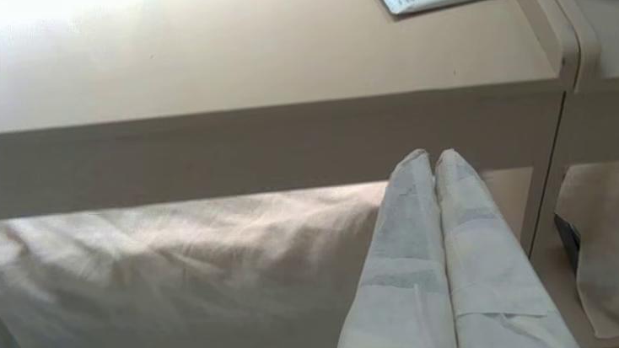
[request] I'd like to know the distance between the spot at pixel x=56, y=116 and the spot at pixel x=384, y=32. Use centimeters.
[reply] Straight line: 27.6 centimeters.
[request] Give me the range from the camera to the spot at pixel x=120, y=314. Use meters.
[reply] That's 0.810 meters.
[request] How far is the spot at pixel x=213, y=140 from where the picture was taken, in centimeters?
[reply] Maybe 45.7 centimeters.
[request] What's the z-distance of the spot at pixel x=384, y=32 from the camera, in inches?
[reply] Around 19.1 inches.
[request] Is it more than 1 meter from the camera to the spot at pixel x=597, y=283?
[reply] no
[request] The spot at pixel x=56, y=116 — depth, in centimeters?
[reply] 46.3 centimeters, roughly.
